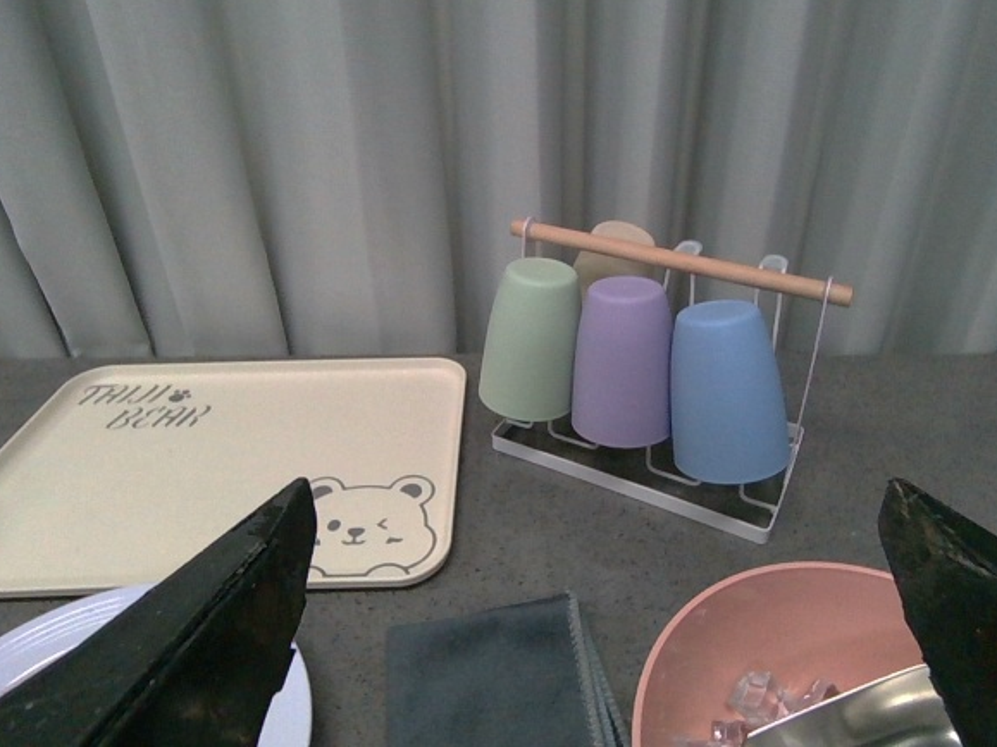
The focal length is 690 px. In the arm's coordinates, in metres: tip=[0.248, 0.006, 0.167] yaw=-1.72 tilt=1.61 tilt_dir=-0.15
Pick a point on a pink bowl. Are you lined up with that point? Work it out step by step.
Pink bowl: at (734, 663)
Going straight down, the gripper lands: below the picture
Error right in the picture ≈ 0.088 m
Error up in the picture ≈ 0.153 m
Picture right, in the arm's axes = (cos(yaw), sin(yaw)) = (cos(-1.72), sin(-1.72)) = (-0.149, -0.989)
Picture up, in the arm's axes = (-sin(yaw), cos(yaw)) = (0.989, -0.149)
Move = error right × picture right + error up × picture up = 0.088 × (-0.149, -0.989) + 0.153 × (0.989, -0.149) = (0.138, -0.110) m
Target = tip + move = (0.248, 0.006) + (0.138, -0.110) = (0.386, -0.104) m
Length of the move = √(0.138² + (-0.110)²) = 0.176 m
Lined up (within 0.02 m)? 0.176 ≥ 0.02, so no
